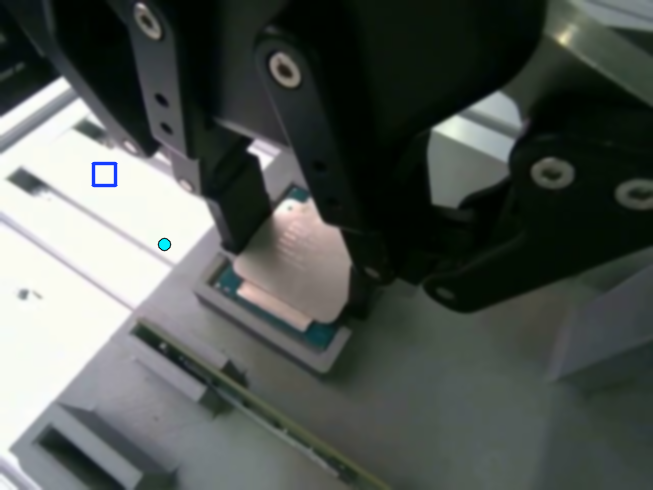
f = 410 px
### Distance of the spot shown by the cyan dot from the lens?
173 millimeters.

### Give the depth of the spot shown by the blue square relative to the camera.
191 millimeters.

